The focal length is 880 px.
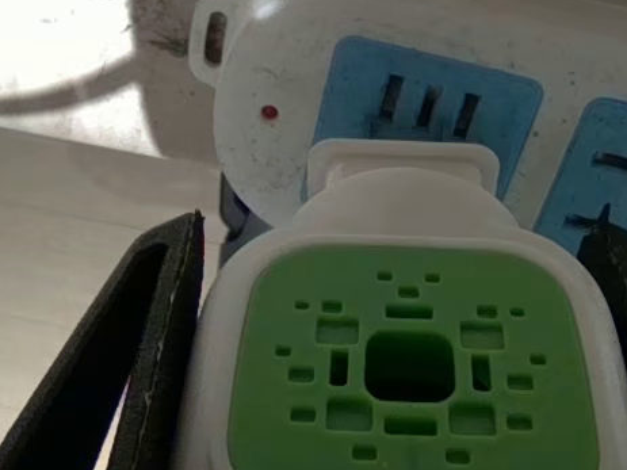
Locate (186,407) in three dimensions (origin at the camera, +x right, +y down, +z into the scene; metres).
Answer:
(-0.012, 0.017, 0.085)

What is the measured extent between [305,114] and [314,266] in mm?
61

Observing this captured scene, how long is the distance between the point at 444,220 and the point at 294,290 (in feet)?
0.074

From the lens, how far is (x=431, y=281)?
0.092m

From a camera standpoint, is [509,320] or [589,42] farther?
[589,42]

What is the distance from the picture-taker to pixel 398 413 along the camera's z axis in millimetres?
80

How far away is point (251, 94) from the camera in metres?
0.149

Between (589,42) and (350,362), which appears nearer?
(350,362)

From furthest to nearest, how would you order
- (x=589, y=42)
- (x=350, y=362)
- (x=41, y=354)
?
(x=41, y=354), (x=589, y=42), (x=350, y=362)

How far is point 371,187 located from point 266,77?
0.046 metres

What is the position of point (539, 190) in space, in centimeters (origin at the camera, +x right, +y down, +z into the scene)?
(3.8, -0.7, 15.2)

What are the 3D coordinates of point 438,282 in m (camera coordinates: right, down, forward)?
(0.013, 0.005, 0.091)

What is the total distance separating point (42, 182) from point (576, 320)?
3.651ft

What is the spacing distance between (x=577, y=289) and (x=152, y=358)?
44 mm

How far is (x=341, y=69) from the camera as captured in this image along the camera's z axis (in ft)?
0.476

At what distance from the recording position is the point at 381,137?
149 millimetres

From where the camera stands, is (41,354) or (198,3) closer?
(198,3)

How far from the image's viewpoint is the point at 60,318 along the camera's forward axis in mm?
1272

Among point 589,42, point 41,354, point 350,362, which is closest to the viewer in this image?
point 350,362

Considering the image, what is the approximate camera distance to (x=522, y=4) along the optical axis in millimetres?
144

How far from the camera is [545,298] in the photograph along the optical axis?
8.9 centimetres

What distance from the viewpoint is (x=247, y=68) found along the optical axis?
0.147m

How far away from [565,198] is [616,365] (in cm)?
7.0
